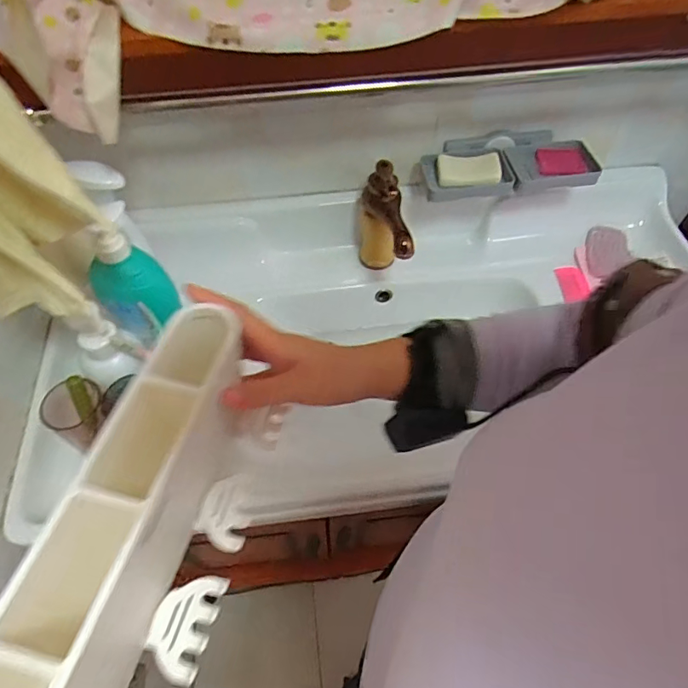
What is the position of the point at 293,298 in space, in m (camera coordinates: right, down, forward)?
(-0.087, -0.078, 0.845)

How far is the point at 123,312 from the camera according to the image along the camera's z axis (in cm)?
61.9

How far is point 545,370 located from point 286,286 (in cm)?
51.7

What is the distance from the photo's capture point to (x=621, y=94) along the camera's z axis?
2.343 ft

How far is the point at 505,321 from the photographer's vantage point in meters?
0.423

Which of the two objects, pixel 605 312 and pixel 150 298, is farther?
pixel 150 298

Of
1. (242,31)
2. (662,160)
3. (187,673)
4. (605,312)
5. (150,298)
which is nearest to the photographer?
(187,673)

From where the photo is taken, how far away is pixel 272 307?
85.4 cm

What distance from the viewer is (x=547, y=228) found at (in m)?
0.832

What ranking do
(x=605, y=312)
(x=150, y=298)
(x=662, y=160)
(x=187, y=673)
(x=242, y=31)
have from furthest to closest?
(x=662, y=160) > (x=150, y=298) > (x=242, y=31) > (x=605, y=312) > (x=187, y=673)

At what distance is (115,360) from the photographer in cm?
60.7

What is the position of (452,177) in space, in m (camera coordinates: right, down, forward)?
(0.160, -0.245, 0.722)

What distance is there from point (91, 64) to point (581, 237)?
0.765 meters

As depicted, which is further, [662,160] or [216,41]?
[662,160]

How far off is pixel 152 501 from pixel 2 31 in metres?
0.484

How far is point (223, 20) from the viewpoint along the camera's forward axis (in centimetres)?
49.9

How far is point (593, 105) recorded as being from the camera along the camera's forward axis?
2.360ft

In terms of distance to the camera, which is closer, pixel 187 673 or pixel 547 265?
pixel 187 673

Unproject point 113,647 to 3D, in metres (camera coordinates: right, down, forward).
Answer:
(-0.150, 0.198, 0.321)

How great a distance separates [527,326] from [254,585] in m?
0.950

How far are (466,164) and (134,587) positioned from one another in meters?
0.664

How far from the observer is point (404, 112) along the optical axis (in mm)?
689

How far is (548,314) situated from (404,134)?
427 millimetres
